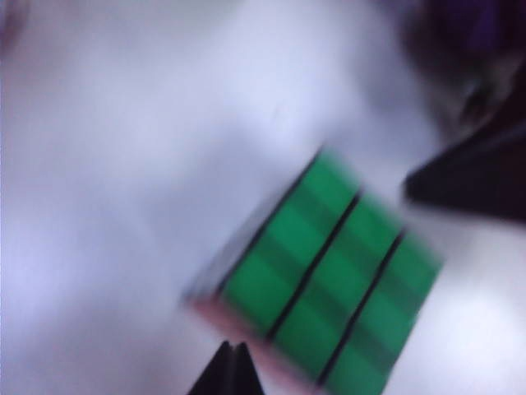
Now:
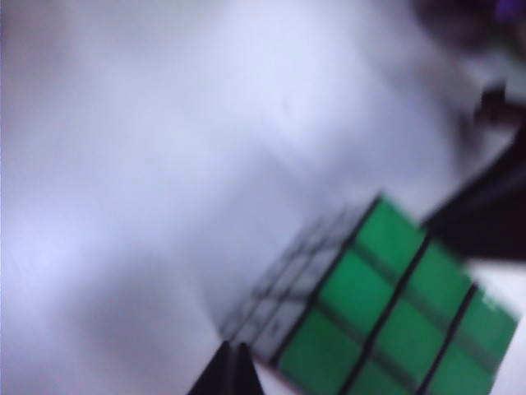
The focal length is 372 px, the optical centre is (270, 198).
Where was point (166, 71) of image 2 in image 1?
[168, 91]
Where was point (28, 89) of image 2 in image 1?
[44, 96]
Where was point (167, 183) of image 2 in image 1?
[161, 187]
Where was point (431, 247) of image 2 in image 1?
moved
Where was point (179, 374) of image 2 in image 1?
[157, 362]
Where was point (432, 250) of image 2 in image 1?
moved
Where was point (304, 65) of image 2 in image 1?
[291, 96]
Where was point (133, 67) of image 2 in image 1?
[140, 85]
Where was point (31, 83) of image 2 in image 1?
[48, 91]
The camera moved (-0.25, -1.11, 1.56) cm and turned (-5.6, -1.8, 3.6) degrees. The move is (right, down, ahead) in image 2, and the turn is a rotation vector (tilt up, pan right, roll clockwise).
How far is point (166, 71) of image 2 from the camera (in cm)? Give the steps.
In image 1: (168, 91)
Lens distortion: small
Without the rotation = (168, 91) rotated by (5.6, 1.8, -3.6) degrees = (170, 58)
Parallax in y = 58 − 71 = -13 px
Pixels from centre = 58 − 198 = -140 px
Depth = (focal length × move down − pixels from centre × move ahead) ÷ parallax = (372 × (-1.11) − (-140) × 1.56) ÷ (-13) = (-412.92 − (-218.4)) ÷ (-13) = -194.52 ÷ (-13) = 15.0 cm
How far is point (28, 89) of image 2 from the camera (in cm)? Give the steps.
In image 1: (44, 96)
Lens distortion: small
Without the rotation = (44, 96) rotated by (5.6, 1.8, -3.6) degrees = (46, 73)
Parallax in x = 46 − 28 = 18 px
Pixels from centre = 46 − 270 = -224 px
Depth = (focal length × move right − pixels from centre × move ahead) ÷ parallax = (372 × (-0.25) − (-224) × 1.56) ÷ 18 = (-93 − (-349.44)) ÷ 18 = 256.44 ÷ 18 = 14.2 cm
